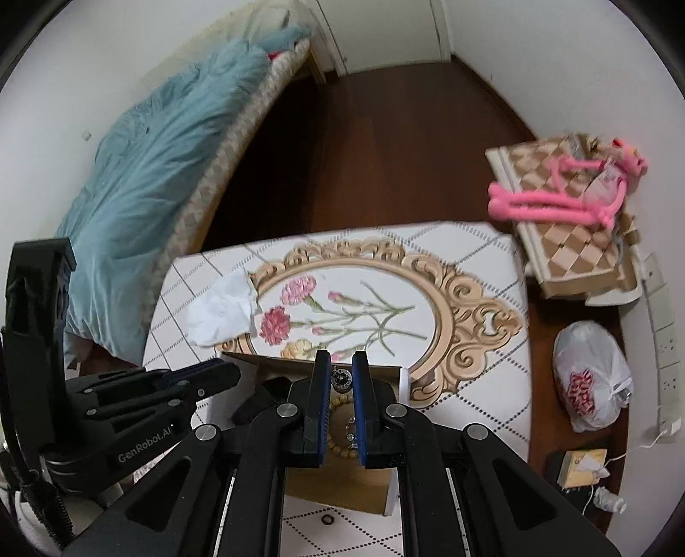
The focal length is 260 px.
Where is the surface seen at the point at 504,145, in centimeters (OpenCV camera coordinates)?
(72.4, -64.3, 86.1)

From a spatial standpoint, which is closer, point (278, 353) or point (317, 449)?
point (317, 449)

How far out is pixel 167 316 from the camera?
382mm

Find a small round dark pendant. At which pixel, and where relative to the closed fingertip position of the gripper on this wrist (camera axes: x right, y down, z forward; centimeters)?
[342, 379], offset (0.0, 0.5, -0.8)

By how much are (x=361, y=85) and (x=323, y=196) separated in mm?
1120

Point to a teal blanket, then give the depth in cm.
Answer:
(141, 180), 41.4 cm

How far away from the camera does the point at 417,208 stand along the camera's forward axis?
85.5 cm

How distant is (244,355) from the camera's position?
23.2 cm

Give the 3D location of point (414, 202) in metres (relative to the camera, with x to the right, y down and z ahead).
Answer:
(0.262, -0.313, 0.868)

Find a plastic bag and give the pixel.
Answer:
[593, 377]

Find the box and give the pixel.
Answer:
(385,492)

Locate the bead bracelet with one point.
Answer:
(338,428)

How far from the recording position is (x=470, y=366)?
0.225 metres

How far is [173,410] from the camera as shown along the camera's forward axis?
3.86 inches

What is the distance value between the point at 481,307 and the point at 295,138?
1404 mm

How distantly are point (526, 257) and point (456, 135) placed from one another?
78.9 centimetres

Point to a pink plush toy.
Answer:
[569, 197]

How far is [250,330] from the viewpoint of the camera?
31.7cm

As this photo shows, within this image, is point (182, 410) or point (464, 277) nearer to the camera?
point (182, 410)

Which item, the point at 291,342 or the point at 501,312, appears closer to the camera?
the point at 501,312

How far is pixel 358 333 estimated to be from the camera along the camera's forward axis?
0.274 m

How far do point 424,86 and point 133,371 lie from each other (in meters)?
1.837

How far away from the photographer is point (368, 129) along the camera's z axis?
1.126m
